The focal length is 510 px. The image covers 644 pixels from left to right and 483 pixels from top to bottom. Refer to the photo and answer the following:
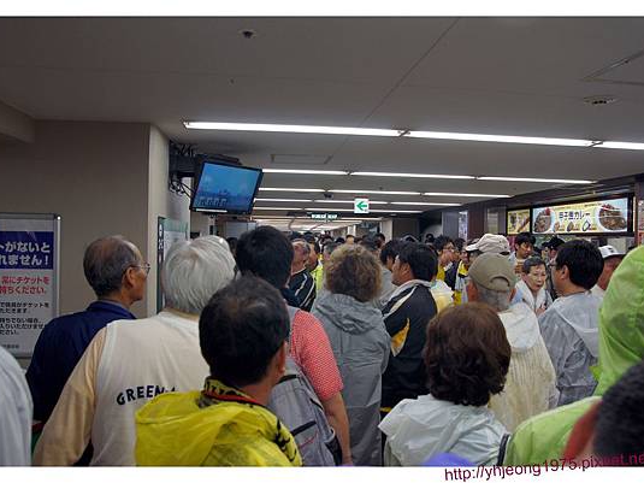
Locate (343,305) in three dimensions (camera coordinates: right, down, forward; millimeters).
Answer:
(103, 304, 2423)

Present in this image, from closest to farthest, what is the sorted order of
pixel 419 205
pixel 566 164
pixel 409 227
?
1. pixel 566 164
2. pixel 419 205
3. pixel 409 227

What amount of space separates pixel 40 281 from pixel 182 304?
2.84 metres

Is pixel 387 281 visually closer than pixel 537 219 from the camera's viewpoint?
Yes

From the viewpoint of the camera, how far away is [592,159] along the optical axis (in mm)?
5792

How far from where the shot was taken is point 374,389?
2.41 metres

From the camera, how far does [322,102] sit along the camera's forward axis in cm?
352

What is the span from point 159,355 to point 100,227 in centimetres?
290

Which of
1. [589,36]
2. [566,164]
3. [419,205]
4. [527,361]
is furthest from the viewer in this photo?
[419,205]

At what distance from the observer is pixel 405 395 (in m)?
2.63

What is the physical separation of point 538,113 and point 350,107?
1.41m

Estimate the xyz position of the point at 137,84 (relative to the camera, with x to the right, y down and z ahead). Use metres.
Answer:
(-1.12, -0.95, 3.11)

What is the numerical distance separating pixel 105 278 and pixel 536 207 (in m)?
9.50

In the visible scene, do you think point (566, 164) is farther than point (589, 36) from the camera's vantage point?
Yes

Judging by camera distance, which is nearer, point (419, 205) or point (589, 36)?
point (589, 36)

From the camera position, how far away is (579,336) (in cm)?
228

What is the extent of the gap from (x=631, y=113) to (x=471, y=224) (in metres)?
8.38

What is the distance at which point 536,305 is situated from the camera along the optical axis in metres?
4.24

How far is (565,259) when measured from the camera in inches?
101

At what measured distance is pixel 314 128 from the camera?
4.34 meters

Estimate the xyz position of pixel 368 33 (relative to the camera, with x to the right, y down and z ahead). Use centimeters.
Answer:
(21, -94, 230)

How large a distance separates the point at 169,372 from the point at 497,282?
132 centimetres

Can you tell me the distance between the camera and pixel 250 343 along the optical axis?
107 cm
